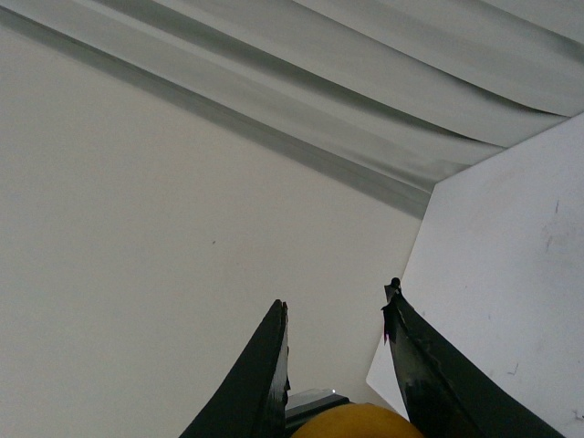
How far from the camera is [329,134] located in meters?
0.752

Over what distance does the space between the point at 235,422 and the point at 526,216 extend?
0.552 meters

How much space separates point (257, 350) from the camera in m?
0.077

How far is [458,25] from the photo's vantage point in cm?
38.1

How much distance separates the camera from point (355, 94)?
0.575 metres

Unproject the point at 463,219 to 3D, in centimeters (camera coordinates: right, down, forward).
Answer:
(30.9, -0.7, 65.6)

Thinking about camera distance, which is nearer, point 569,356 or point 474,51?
point 569,356

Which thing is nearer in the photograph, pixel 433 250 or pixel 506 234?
pixel 506 234

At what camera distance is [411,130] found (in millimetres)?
625

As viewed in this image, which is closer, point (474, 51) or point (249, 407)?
point (249, 407)

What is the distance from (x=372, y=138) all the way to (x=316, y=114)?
11.9cm

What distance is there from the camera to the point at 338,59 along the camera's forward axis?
0.499m

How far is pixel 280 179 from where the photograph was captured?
2.680 ft

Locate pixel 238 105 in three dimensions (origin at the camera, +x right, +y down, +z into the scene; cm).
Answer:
(-11.3, -24.8, 76.3)

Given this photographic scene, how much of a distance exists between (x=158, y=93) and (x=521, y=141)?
2.342 ft

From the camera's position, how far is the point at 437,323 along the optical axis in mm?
610

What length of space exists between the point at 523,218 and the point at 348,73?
320mm
